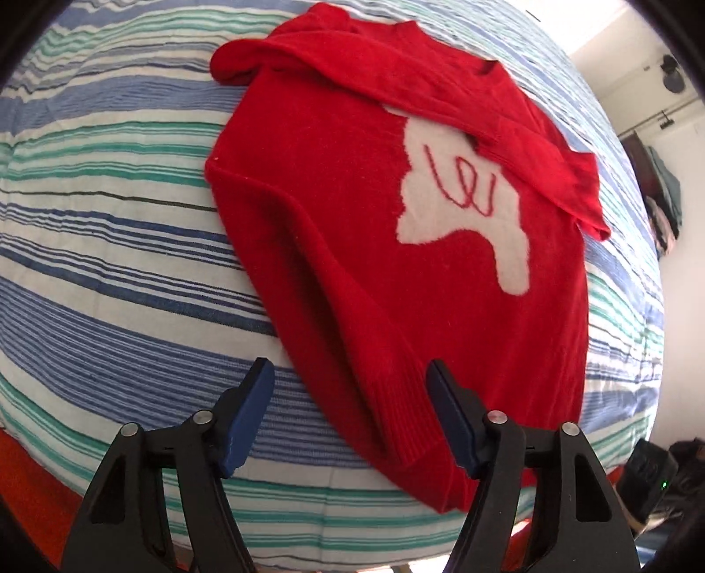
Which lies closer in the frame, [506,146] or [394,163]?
[394,163]

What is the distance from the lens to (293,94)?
0.154 m

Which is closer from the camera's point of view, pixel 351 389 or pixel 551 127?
pixel 351 389

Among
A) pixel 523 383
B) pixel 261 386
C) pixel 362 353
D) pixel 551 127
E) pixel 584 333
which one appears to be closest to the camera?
pixel 261 386

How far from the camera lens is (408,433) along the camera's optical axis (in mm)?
113

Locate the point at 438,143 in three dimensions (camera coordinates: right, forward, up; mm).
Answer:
(67, 183, 114)

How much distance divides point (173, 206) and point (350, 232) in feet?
0.336

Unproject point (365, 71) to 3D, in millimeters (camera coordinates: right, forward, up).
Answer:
(12, 171, 179)

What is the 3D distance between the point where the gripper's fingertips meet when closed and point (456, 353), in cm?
6.3

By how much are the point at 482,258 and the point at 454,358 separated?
2.78 inches

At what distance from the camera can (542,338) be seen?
167 mm

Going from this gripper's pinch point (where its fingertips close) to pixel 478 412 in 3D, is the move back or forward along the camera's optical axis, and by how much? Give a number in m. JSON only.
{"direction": "back", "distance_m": 0.054}

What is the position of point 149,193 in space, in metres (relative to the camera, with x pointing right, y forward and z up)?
(-0.119, 0.122, 0.058)

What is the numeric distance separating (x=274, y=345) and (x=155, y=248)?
3.31 inches

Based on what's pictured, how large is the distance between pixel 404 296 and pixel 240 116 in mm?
154

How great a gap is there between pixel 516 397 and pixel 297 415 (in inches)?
5.47

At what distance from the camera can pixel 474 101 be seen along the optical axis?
21.1 cm

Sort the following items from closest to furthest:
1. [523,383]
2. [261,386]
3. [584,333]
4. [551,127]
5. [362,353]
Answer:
[261,386]
[362,353]
[523,383]
[584,333]
[551,127]

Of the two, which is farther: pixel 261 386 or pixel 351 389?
pixel 351 389

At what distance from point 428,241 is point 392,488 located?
0.146 meters

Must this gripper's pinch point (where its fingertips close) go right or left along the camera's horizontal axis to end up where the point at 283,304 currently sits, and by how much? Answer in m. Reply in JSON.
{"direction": "left", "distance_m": 0.032}

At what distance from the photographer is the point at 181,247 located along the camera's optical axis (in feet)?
0.402

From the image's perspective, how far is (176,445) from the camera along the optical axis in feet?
0.185

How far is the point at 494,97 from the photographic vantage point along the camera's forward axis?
229 millimetres

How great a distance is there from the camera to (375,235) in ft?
0.490

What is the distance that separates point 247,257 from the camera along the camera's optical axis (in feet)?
0.421

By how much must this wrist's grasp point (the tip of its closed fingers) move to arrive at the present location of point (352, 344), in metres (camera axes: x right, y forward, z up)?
(0.001, -0.011, 0.012)
